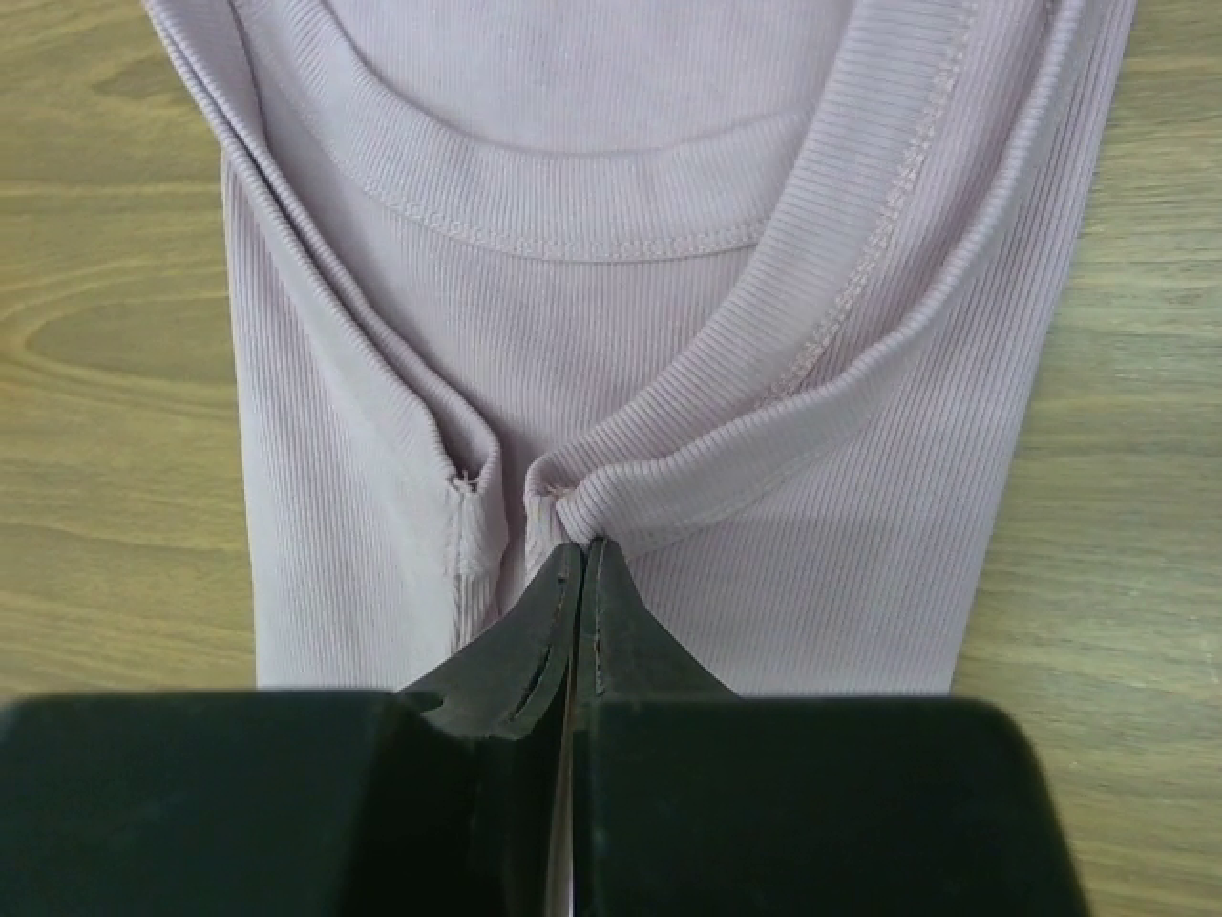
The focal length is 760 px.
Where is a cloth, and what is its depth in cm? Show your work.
Pixel: (684, 281)
Endpoints: (235, 346), (1039, 346)
Apparent size = 1039 − 235 = 804 px
Actual size ≈ 20.2 cm
Distance from the camera = focal length × actual size / apparent size = 760 × 20.2 / 804 = 19.1 cm
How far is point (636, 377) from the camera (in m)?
0.182
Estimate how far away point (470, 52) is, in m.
0.182
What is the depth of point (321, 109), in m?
0.195
